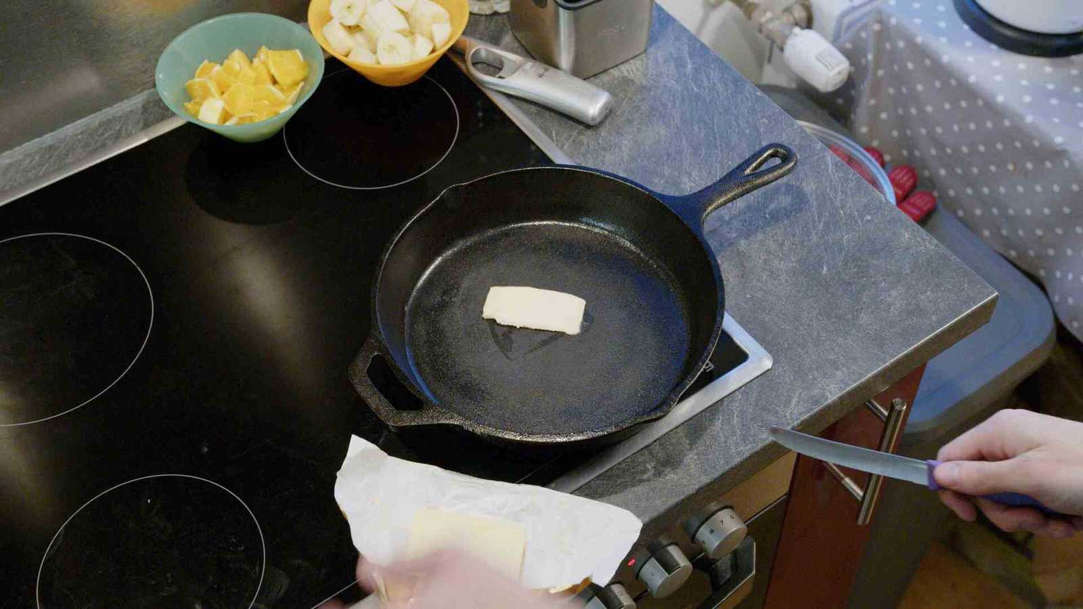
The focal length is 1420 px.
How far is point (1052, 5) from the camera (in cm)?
146.1
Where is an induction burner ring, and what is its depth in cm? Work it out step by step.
Location: (344, 118)
Edges: (284, 140), (459, 127)
Apparent size = sqrt((459 - 284)^2 + (140 - 127)^2) = 175 px
Physical size: about 15.8 cm
Distance = focal length * physical size / apparent size = 1420 * 15.8 / 175 = 128.2 cm
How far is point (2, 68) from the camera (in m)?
1.270
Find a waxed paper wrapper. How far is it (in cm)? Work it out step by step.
Location: (539, 509)
Edges: (335, 486), (629, 549)
Apparent size = sqrt((629 - 335)^2 + (549 - 486)^2) = 301 px
Physical size: about 21.6 cm
Distance = focal length * physical size / apparent size = 1420 * 21.6 / 301 = 101.9 cm
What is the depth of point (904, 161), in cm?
166.6
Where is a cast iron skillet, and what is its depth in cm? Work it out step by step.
Location: (561, 255)
Edges: (350, 369), (792, 167)
Apparent size = sqrt((792 - 350)^2 + (369 - 167)^2) = 486 px
Physical size: about 38.4 cm
Distance = focal length * physical size / apparent size = 1420 * 38.4 / 486 = 112.2 cm
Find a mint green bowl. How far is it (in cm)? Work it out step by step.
Location: (219, 48)
Edges: (154, 74), (323, 52)
Apparent size = sqrt((323 - 154)^2 + (74 - 52)^2) = 170 px
Physical size: about 15.4 cm
Distance = focal length * physical size / apparent size = 1420 * 15.4 / 170 = 128.6 cm
